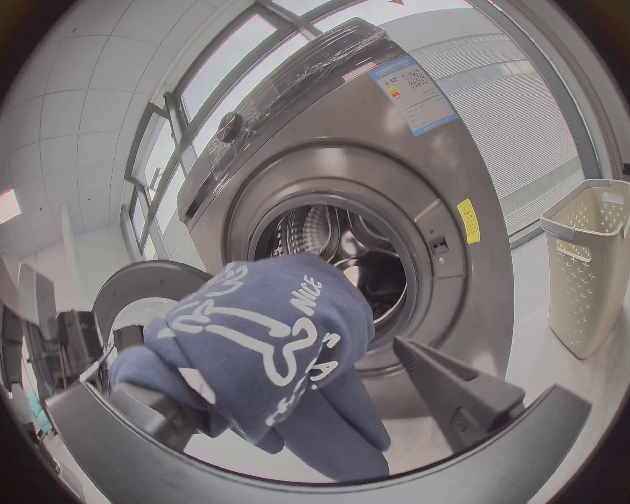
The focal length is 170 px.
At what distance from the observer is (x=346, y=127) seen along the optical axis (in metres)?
0.195

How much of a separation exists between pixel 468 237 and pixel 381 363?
273 millimetres

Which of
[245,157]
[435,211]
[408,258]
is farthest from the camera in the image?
[245,157]

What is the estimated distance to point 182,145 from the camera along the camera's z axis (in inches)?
48.76

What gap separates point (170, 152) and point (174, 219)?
795mm

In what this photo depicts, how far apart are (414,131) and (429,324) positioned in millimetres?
280

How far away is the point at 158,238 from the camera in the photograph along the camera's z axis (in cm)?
202.6

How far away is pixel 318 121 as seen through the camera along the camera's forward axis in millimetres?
204

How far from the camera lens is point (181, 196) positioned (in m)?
0.360

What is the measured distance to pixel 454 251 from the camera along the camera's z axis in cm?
18.9

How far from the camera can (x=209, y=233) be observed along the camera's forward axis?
36.9cm

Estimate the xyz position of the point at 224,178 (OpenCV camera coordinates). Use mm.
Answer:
(-179, -143, 295)

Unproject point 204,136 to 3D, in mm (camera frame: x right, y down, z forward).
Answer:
(-1019, -1049, 1202)

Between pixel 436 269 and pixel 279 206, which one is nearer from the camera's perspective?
pixel 436 269

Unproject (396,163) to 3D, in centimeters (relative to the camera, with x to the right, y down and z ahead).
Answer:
(10.1, -11.1, 18.9)

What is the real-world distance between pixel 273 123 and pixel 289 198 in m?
0.125

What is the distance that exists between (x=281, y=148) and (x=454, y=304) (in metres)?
0.356

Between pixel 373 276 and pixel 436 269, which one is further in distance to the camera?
pixel 373 276

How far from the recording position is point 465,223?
6.78 inches

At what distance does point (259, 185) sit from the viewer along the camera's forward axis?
10.98 inches

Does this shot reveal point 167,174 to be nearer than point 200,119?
No

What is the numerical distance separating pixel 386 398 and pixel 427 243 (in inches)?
15.05

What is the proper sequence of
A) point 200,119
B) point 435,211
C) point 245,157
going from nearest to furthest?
point 435,211 → point 245,157 → point 200,119
